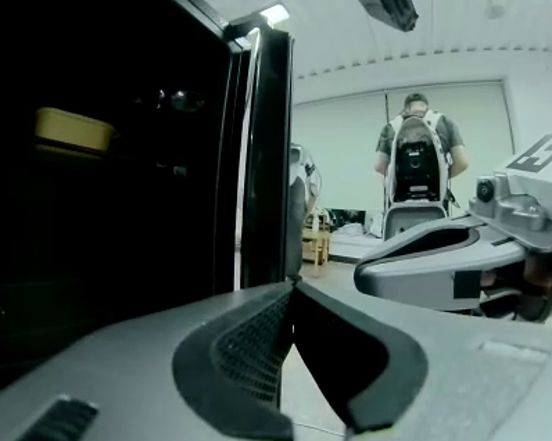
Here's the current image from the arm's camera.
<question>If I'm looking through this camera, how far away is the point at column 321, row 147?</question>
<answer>approx. 301.5 cm</answer>
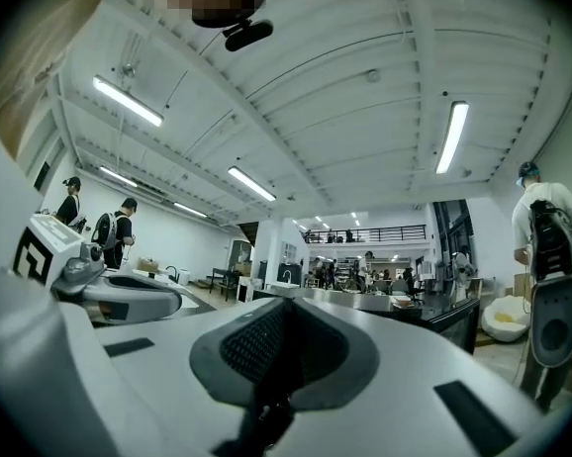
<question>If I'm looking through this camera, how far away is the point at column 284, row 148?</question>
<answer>approx. 206.4 cm</answer>
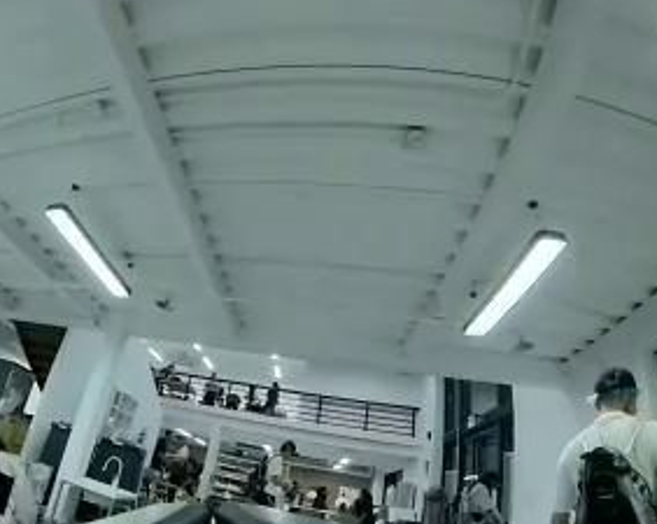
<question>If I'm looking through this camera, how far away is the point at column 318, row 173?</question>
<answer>approx. 215.9 cm</answer>
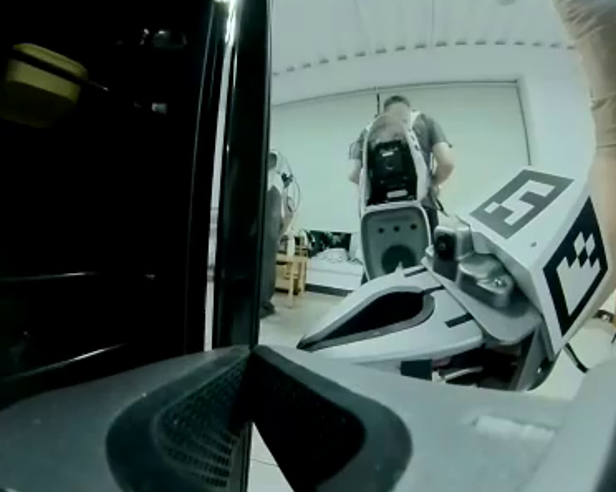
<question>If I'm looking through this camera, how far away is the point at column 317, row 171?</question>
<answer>approx. 310.2 cm</answer>
